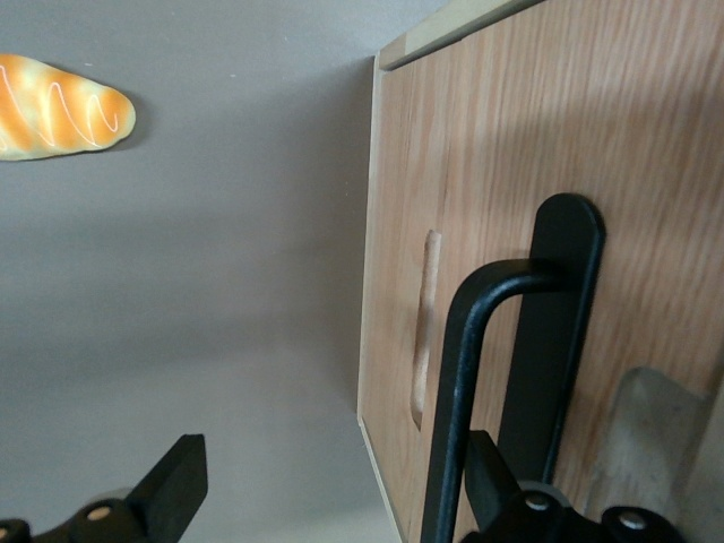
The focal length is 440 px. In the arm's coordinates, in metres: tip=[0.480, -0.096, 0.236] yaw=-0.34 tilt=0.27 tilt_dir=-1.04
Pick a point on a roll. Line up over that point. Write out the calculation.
Roll: at (57, 106)
Going straight down, the gripper lands at: (292, 250)
Error right in the image ≈ -0.145 m
Error up in the image ≈ 0.115 m
Image right, in the arm's axes = (cos(yaw), sin(yaw)) = (cos(-0.34), sin(-0.34)) = (0.943, -0.333)
Image up, in the arm's axes = (-sin(yaw), cos(yaw)) = (0.333, 0.943)
Move = error right × image right + error up × image up = -0.145 × (0.943, -0.333) + 0.115 × (0.333, 0.943) = (-0.098, 0.157) m
Target = tip + move = (0.480, -0.096) + (-0.098, 0.157) = (0.382, 0.061) m
Distance to move = √((-0.098)² + 0.157²) = 0.185 m
Lined up already (within 0.02 m)? 0.185 ≥ 0.02, so no
